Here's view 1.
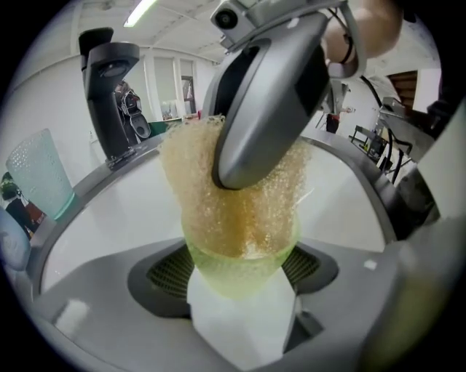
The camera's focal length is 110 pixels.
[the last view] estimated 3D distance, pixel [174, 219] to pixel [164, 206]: 3.4cm
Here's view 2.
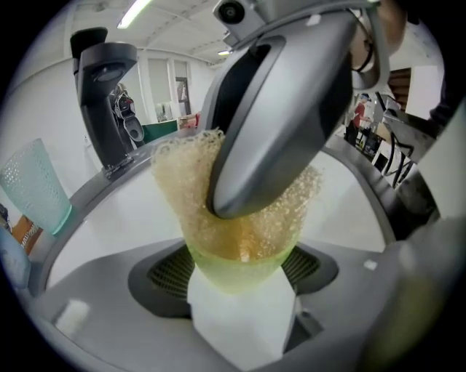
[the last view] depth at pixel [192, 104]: 330.3cm
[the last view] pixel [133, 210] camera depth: 11.5cm
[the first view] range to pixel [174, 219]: 19.1cm
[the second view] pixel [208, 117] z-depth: 7.0cm
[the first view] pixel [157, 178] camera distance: 16.1cm
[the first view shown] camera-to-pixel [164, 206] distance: 17.5cm
